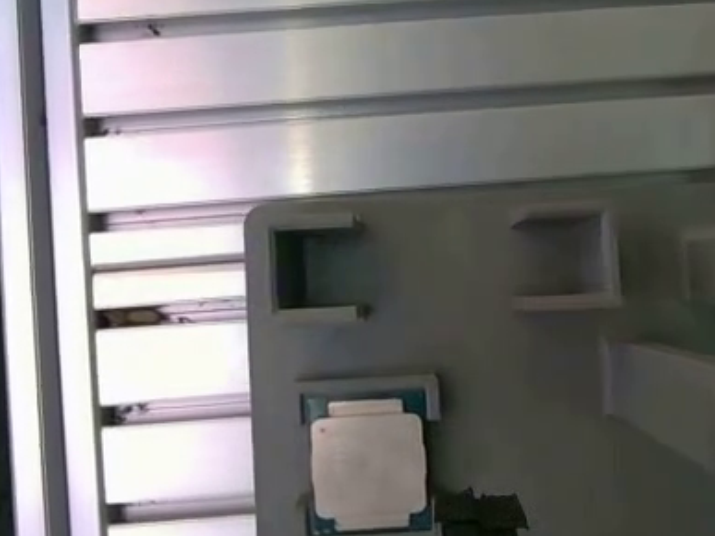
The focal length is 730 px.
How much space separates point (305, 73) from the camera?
0.307 m

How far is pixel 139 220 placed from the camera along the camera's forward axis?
314 mm

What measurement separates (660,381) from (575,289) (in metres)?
0.077

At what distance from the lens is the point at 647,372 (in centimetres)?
23.4

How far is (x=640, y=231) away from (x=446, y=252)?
8.0 centimetres

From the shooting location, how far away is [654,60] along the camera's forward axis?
0.296 meters

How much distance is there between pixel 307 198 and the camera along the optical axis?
0.309 m

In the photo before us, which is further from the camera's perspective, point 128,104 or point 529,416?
point 128,104

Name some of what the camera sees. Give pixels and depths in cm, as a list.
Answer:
- grey moulded holder plate (547, 366): 29.2 cm
- small flat square silver-topped cpu (364, 462): 28.2 cm

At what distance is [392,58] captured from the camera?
0.304 meters

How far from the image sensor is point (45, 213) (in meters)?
0.317

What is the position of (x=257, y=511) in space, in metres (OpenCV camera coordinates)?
(-0.039, 0.097, 0.300)

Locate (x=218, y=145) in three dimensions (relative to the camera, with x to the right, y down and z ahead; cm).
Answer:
(-5.7, -5.1, 30.9)

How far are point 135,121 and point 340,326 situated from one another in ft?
0.399

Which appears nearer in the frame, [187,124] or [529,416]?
[529,416]

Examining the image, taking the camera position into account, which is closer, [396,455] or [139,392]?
[396,455]

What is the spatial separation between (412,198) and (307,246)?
0.154 feet

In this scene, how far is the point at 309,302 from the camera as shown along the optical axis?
0.984 feet
